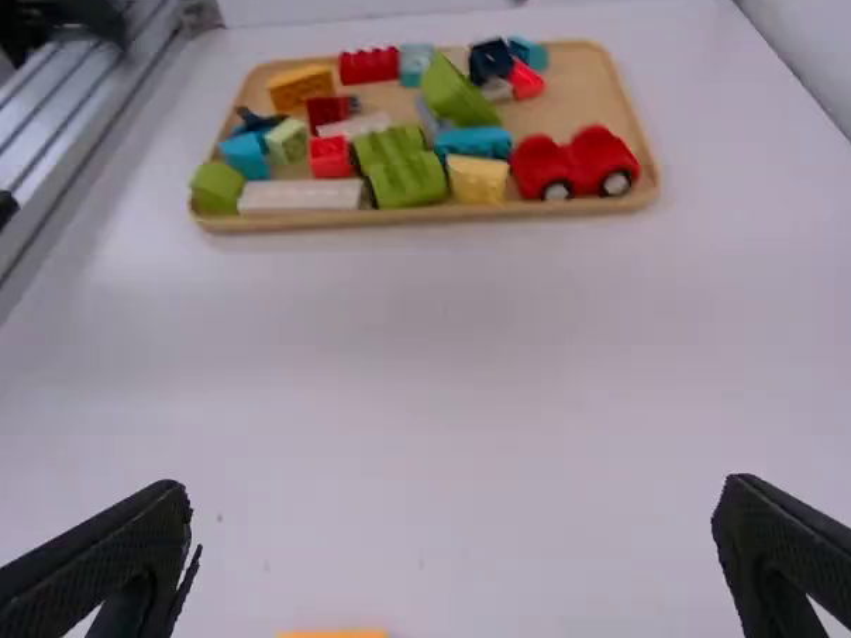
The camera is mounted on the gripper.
Question: Coming at the red car from the side opposite the blue block at (240, 151): is that the left or right in the camera image?
Answer: Right

Question: If the image were cropped to keep only x < width / 2, would the blue block at (240, 151) be cut out?
Answer: No

Question: Which vertical line of a 3x3 composition grid lies farther from the red car: right or left?
Answer: Left

